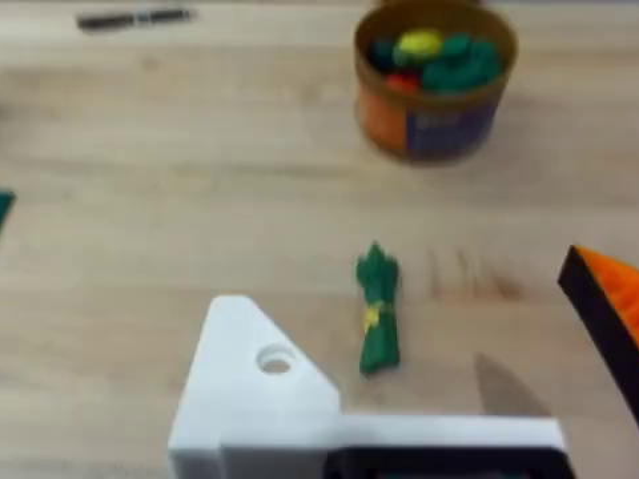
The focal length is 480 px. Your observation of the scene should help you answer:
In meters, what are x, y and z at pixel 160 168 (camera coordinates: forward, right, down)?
(0.481, -0.155, -0.070)

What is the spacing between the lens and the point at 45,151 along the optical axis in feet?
1.645

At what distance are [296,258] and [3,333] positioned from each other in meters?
0.244

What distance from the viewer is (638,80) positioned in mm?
507

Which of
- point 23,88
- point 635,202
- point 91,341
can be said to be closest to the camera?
point 91,341

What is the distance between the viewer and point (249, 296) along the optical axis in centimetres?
40.0

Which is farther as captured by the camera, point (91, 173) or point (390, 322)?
point (91, 173)

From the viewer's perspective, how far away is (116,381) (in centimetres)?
37.4

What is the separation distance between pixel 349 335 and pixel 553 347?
0.156 m

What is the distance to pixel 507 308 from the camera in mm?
383

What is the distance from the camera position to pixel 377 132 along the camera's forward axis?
0.446m

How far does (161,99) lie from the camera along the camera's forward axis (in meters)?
0.533

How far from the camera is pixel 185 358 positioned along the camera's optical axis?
1.241 feet

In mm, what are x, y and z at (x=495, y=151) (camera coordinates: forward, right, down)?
(467, 172, -86)

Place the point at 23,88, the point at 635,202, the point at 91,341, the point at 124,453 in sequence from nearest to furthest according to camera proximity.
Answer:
the point at 124,453, the point at 91,341, the point at 635,202, the point at 23,88

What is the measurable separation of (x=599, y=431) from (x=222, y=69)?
1.636 feet

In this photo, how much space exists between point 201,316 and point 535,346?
263mm

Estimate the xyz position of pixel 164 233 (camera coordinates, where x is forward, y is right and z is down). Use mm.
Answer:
(440, -139, -5)

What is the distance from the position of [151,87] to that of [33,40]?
186mm

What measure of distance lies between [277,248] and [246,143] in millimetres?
130

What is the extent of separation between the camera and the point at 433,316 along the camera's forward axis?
0.384 meters

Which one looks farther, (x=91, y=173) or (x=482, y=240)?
(x=91, y=173)
